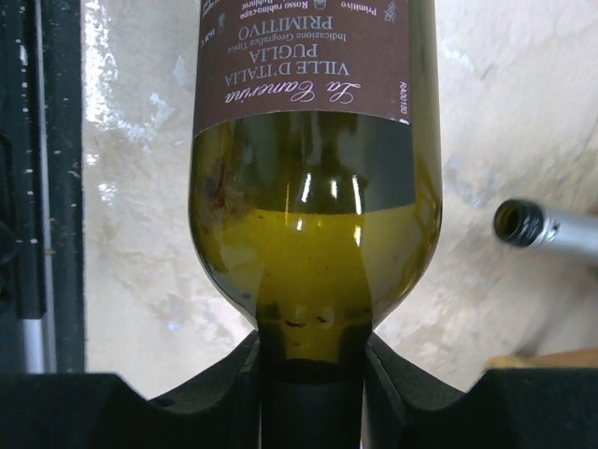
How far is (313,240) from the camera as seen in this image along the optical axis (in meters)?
0.09

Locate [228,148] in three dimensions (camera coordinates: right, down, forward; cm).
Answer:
(-1.6, -1.8, 9.6)

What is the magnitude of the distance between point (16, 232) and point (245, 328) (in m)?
0.17

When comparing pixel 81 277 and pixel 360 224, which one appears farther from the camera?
pixel 81 277

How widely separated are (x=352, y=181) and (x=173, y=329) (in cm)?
26.6

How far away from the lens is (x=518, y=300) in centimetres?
35.0

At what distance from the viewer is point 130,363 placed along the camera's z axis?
322mm

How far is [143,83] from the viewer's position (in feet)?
0.82

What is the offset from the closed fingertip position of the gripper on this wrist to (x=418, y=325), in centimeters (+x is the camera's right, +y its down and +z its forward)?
(9.8, 5.0, 20.0)

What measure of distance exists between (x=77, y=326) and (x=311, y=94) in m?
0.29

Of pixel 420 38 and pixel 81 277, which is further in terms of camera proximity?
pixel 81 277

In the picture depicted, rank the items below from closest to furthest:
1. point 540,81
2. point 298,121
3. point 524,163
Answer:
point 298,121 < point 540,81 < point 524,163

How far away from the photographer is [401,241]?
0.321ft

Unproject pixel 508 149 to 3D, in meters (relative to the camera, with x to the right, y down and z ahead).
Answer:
(0.157, -0.056, 0.295)

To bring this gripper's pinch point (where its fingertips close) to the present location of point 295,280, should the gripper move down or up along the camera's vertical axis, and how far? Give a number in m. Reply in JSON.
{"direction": "up", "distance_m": 0.025}

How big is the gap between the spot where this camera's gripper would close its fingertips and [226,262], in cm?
5.7

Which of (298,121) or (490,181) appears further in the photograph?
(490,181)

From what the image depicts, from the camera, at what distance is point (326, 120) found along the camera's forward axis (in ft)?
0.29

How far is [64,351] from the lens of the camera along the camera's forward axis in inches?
12.31

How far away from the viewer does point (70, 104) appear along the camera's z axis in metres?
0.25

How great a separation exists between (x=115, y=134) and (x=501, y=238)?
9.54 inches

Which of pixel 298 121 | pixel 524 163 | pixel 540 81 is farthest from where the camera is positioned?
pixel 524 163

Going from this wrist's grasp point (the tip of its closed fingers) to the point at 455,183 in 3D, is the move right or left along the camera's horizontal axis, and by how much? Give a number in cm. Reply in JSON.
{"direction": "right", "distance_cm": 11.3}

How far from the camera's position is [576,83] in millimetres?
283

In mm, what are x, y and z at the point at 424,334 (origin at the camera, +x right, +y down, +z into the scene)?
(111, 97, 350)

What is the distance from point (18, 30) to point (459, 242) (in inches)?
12.64

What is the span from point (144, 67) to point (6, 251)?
0.15 meters
